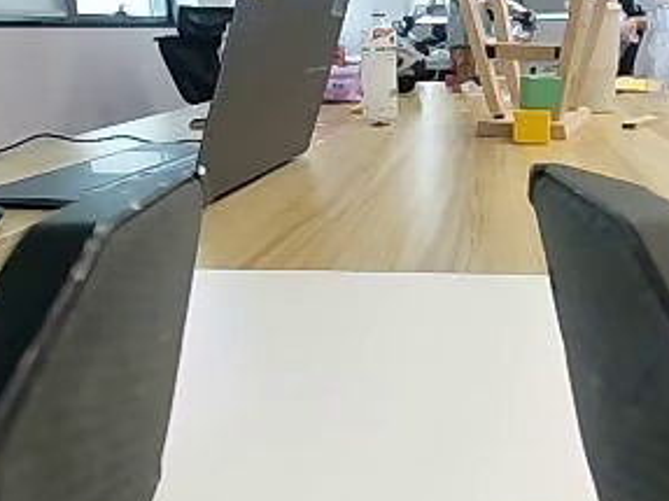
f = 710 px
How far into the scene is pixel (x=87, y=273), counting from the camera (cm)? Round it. roughly 7 centimeters
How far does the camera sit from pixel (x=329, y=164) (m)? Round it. roughly 0.91 meters
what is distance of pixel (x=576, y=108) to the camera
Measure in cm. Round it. roughly 124 centimeters
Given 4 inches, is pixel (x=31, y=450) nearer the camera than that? yes
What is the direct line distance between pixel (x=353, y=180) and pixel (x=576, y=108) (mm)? roughly 643 millimeters
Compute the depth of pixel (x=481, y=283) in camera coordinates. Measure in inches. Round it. roughly 18 inches
